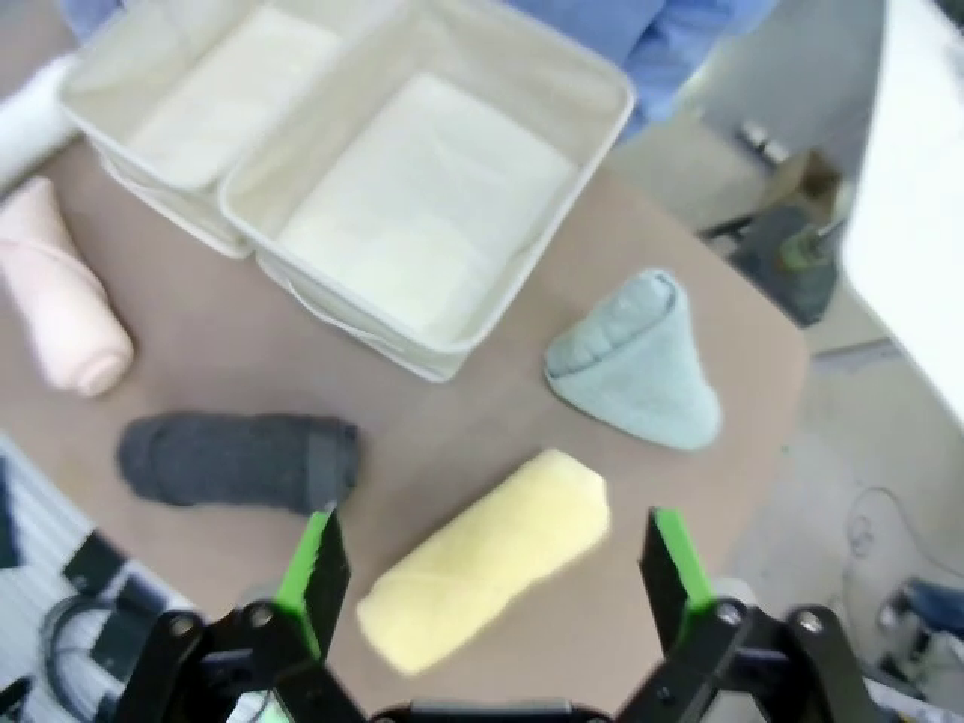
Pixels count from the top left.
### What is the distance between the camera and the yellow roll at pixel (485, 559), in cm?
41.3 centimetres

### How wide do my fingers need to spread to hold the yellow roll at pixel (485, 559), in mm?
84 millimetres

